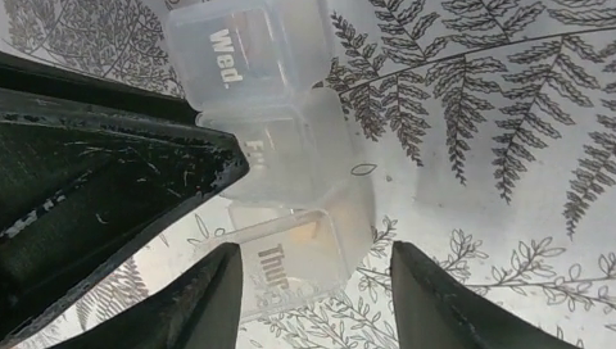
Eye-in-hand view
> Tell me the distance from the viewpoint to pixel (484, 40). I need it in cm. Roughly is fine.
13 centimeters.
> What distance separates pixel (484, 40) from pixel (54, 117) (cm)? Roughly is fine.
10 centimeters.
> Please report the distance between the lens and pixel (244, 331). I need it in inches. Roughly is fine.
9 inches.
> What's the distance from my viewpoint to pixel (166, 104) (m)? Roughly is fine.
0.17 meters.
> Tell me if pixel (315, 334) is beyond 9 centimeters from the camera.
Yes.
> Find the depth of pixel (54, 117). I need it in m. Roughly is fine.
0.13 meters.
